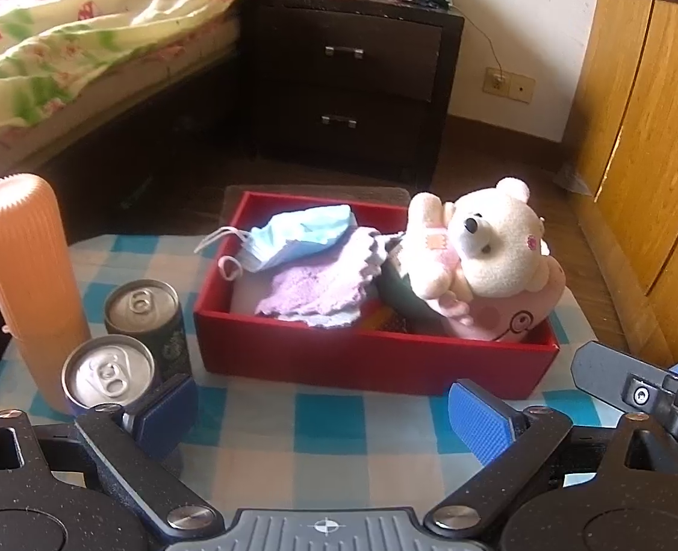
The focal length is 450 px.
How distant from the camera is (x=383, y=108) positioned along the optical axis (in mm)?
1080

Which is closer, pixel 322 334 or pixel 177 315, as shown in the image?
pixel 177 315

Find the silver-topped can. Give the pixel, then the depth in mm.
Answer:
[108,377], 213 mm

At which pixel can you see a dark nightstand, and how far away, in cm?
[357, 73], 103.2 cm

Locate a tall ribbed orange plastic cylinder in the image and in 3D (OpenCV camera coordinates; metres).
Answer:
[25, 284], at (-0.182, 0.005, 0.218)

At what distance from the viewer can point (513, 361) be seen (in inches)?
12.97

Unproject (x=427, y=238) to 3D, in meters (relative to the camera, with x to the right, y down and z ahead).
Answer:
(0.063, -0.026, 0.317)

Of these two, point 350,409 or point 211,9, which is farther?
point 211,9

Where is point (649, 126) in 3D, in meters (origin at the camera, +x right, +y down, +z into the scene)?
(0.685, -0.329, 0.782)

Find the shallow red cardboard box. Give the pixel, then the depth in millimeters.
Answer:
(376, 356), 331 millimeters

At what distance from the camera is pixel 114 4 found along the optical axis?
2.499ft

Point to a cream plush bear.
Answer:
[483, 245]

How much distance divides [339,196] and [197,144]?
51.9 cm

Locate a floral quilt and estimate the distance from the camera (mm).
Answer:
[25,31], 601 mm

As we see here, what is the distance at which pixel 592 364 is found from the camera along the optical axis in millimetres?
143

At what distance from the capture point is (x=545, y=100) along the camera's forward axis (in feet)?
4.319

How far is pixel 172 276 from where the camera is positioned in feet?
1.453

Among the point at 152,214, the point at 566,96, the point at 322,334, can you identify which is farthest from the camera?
the point at 566,96

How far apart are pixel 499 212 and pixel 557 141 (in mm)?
1334

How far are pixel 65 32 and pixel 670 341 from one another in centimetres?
112.5

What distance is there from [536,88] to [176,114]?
1.128 meters

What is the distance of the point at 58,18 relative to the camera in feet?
2.174

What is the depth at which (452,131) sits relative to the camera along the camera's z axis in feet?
4.721
